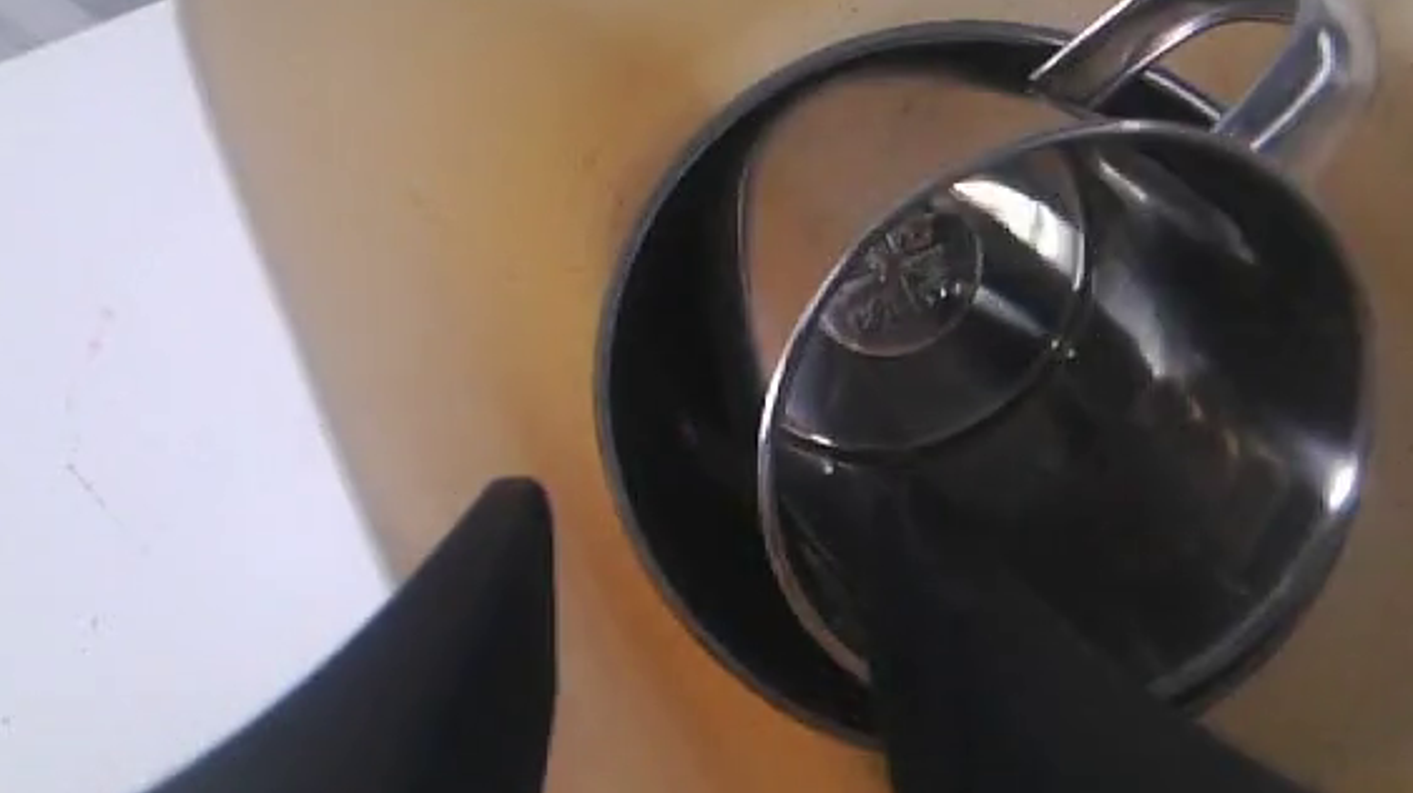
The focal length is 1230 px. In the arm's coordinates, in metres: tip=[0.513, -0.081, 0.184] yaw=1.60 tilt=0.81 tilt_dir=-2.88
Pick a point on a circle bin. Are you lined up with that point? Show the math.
Circle bin: pixel (455, 69)
Where the gripper would land if it went straight down: (879, 695)
Gap right in the picture ≈ -0.075 m
Gap up in the picture ≈ 0.119 m
Picture right, in the arm's axes = (cos(yaw), sin(yaw)) = (cos(1.60), sin(1.60)) = (-0.029, 1.000)
Picture up, in the arm's axes = (-sin(yaw), cos(yaw)) = (-1.000, -0.029)
Move = gap right × picture right + gap up × picture up = -0.075 × (-0.029, 1.000) + 0.119 × (-1.000, -0.029) = (-0.117, -0.078) m
Goal = tip + move = (0.513, -0.081) + (-0.117, -0.078) = (0.396, -0.159) m
Distance to move = √((-0.117)² + (-0.078)²) = 0.141 m
Lined up (within 0.02 m)? 0.141 ≥ 0.02, so no
